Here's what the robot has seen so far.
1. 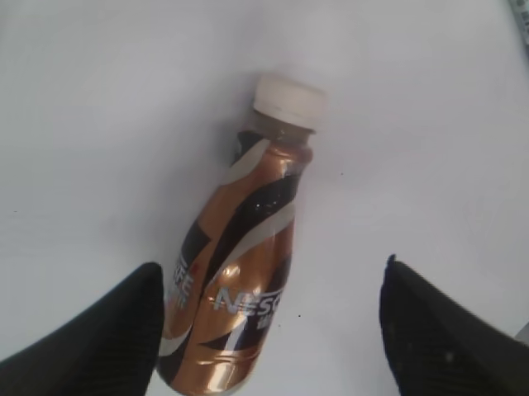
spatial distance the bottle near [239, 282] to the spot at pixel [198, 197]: 6.4 centimeters
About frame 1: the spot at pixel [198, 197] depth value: 23.2 centimeters
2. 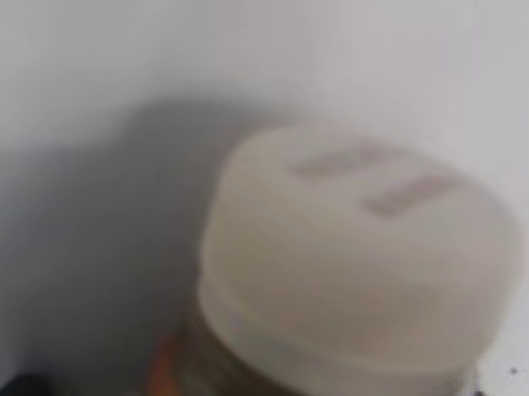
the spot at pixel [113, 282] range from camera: 10.9 centimeters
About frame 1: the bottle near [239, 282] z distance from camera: 18.7 centimeters
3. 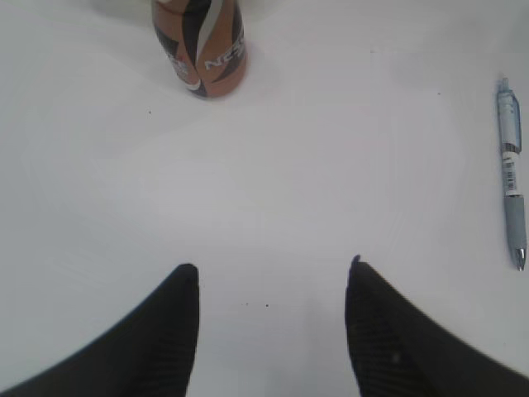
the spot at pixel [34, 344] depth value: 30.4 centimeters
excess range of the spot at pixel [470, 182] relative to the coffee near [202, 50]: 6.6 centimeters
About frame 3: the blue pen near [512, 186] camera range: 31.2 centimeters
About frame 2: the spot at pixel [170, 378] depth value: 8.6 centimeters
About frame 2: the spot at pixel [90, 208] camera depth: 10.3 centimeters
